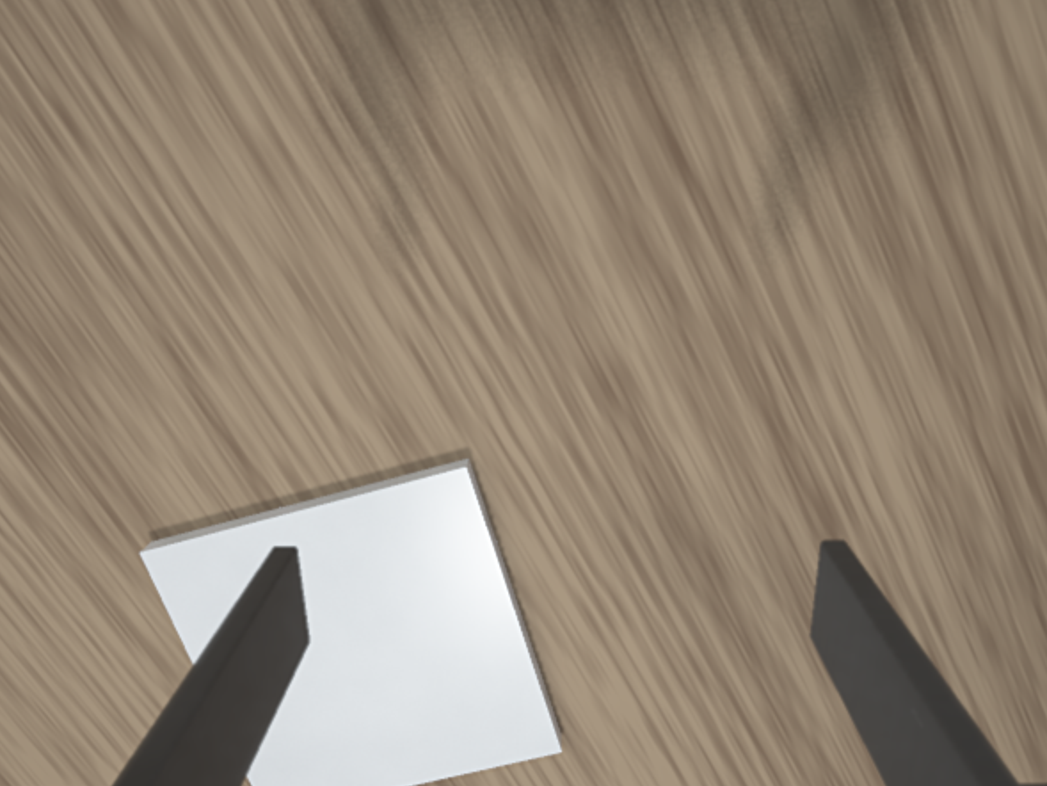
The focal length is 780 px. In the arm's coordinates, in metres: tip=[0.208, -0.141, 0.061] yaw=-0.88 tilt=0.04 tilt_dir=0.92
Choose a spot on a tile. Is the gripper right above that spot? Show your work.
Tile: pixel (381, 633)
Spot straight below the gripper: (559, 415)
Gap right in the picture ~ -0.057 m
Gap up in the picture ~ -0.069 m
Picture right, in the arm's axes = (cos(yaw), sin(yaw)) = (cos(-0.88), sin(-0.88)) = (0.637, -0.771)
Picture up, in the arm's axes = (-sin(yaw), cos(yaw)) = (0.771, 0.637)
Move = gap right * picture right + gap up * picture up = -0.057 * (0.637, -0.771) + (-0.069) * (0.771, 0.637) = (-0.090, 0.000) m
Target = tip + move = (0.208, -0.141) + (-0.090, 0.000) = (0.118, -0.141) m
Distance to move = sqrt((-0.090)**2 + 0.000**2) = 0.090 m
Lined up (within 0.02 m)? 0.090 >= 0.02, so no
